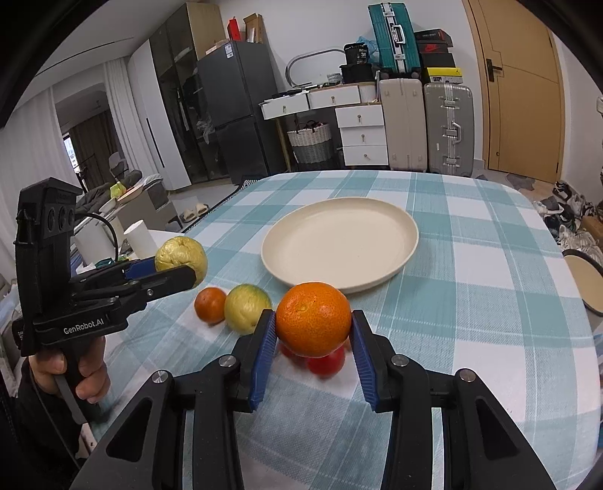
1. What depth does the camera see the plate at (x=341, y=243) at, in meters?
0.30 m
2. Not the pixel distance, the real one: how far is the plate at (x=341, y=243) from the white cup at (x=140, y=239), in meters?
0.58 m
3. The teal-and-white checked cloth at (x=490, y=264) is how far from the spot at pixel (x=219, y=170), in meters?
2.64 m
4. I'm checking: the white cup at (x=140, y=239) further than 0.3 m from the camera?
Yes
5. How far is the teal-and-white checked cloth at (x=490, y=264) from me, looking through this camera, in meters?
0.22 m
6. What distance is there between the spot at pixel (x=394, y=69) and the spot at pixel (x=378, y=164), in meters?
0.75 m
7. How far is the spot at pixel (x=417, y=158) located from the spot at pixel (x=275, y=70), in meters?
1.57 m
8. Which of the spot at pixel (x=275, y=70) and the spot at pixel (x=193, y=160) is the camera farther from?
The spot at pixel (x=193, y=160)
